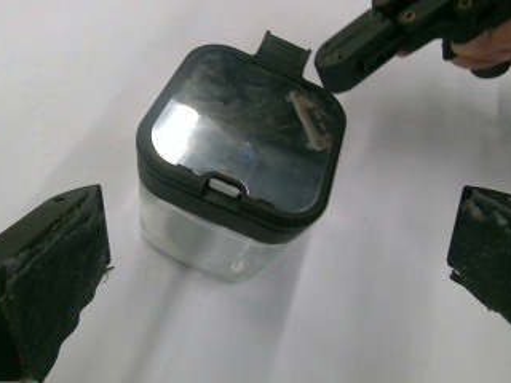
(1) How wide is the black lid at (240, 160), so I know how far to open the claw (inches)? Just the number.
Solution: 2.9
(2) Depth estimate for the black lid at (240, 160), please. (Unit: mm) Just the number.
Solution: 128
